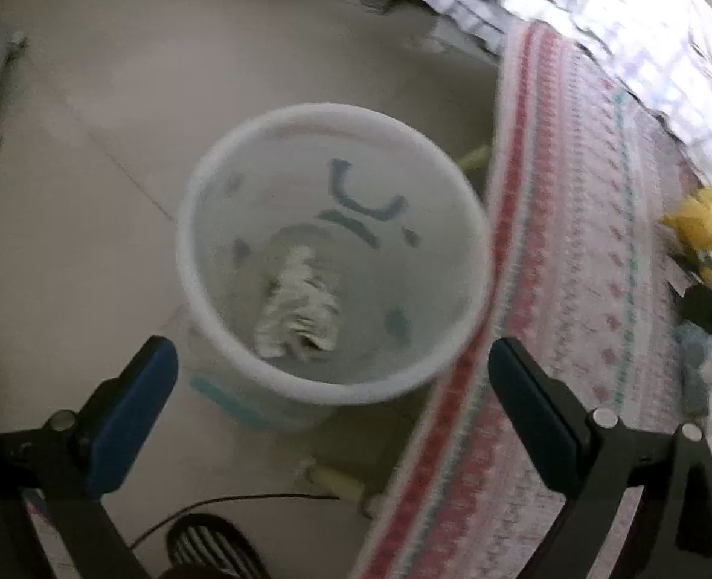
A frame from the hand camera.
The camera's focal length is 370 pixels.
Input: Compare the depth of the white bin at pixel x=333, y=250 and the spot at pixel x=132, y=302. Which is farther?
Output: the spot at pixel x=132, y=302
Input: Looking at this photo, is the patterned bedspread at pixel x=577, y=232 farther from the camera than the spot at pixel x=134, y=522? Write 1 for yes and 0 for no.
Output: 0
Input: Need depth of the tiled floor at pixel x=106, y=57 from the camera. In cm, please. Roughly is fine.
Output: roughly 50 cm
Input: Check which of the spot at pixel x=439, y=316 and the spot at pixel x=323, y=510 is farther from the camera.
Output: the spot at pixel x=323, y=510
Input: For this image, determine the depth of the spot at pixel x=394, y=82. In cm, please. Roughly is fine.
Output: roughly 66 cm
